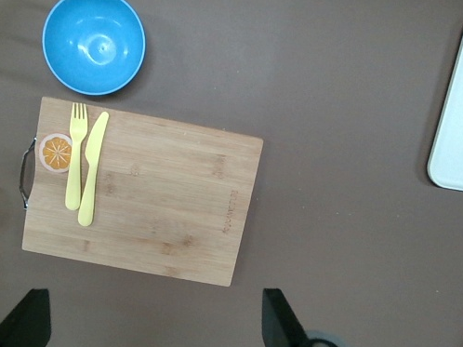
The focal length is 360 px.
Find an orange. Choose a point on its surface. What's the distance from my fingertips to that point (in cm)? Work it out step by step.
Where the fingertips would meet: at (157, 296), depth ≈ 16.4 cm
Orange: at (56, 146), depth ≈ 52.3 cm
Ahead = object depth - fingertip depth = 52.3 - 16.4 = 35.9 cm
Right of the fingertips ≈ -16.9 cm
Down from the fingertips ≈ -8.2 cm
Straight-line distance = √(ahead² + right² + down²) = √(35.9² + (-16.9)² + (-8.2)²) = 40.5 cm
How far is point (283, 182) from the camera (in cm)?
55.4
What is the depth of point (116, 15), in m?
0.486
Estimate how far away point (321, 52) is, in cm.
52.6
